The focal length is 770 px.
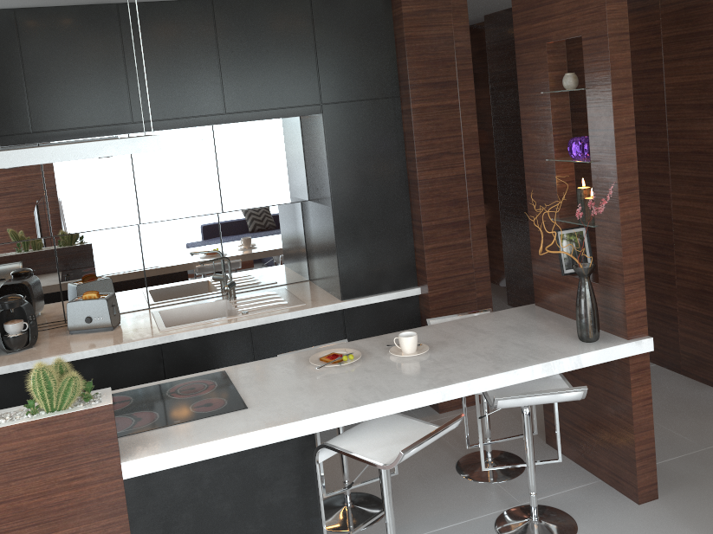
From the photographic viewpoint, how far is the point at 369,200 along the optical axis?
4.52 m

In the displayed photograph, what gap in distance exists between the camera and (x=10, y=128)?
3794 millimetres

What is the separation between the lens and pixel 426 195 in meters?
4.48

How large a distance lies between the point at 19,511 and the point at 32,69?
220cm

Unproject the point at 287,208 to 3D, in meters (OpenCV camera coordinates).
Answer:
(-0.46, -0.39, 5.05)

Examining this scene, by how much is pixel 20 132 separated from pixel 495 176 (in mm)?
4616

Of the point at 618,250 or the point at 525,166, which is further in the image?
the point at 525,166

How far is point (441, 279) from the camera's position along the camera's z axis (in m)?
4.60

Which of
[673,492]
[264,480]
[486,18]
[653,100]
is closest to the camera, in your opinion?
[264,480]

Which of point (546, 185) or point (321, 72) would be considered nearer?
point (546, 185)

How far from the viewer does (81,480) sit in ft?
8.86

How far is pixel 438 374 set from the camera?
323 cm

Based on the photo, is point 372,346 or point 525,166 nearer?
point 372,346

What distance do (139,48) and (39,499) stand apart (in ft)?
7.59

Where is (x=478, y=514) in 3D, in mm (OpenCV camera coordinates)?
(554, 1115, 3620)

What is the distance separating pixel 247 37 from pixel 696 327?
3198 millimetres

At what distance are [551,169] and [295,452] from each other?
1.79 metres

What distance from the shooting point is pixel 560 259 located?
12.2 ft

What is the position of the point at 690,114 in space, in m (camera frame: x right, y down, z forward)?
(1.96, -0.89, 4.44)

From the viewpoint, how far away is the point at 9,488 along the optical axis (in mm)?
2624

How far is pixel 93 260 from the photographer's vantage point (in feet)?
15.4

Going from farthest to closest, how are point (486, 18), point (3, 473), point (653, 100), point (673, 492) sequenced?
point (486, 18)
point (653, 100)
point (673, 492)
point (3, 473)

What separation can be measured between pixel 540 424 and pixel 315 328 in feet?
4.55
